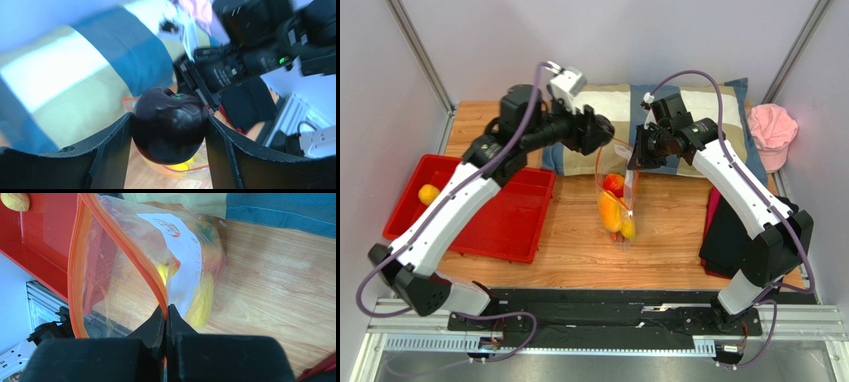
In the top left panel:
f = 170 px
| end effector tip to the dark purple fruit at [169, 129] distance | 3.1 centimetres |
